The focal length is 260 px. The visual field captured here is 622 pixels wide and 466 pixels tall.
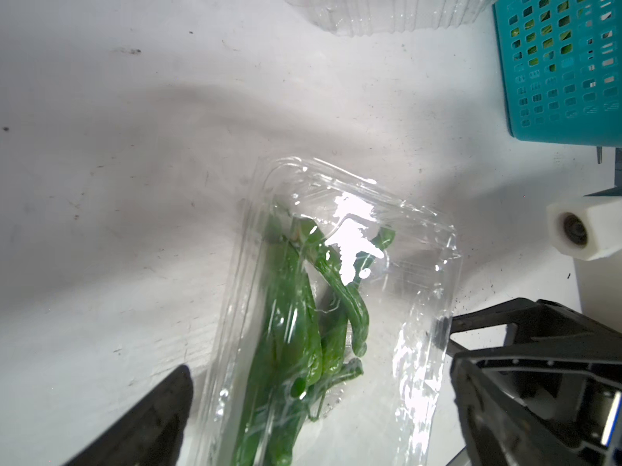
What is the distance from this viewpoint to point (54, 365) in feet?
0.408

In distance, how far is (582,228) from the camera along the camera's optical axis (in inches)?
5.95

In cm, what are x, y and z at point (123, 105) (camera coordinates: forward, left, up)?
(12.7, 9.0, 5.7)

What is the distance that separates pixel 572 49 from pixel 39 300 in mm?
397

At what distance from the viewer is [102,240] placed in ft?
0.421

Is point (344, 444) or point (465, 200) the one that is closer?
point (344, 444)

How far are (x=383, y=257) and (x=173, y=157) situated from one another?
0.526ft

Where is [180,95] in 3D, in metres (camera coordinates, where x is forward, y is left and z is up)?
(0.138, 0.068, 0.067)

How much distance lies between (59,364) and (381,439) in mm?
238

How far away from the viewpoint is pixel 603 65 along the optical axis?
0.199 meters

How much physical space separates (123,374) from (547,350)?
0.226 meters

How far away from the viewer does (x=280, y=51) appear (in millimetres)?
159

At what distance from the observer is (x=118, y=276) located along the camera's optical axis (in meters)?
0.133

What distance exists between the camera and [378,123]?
0.198 meters

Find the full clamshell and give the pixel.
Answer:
(423,258)

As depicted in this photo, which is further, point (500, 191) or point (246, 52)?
point (500, 191)

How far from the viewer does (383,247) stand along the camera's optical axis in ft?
0.692

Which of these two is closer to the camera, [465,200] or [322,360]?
[322,360]
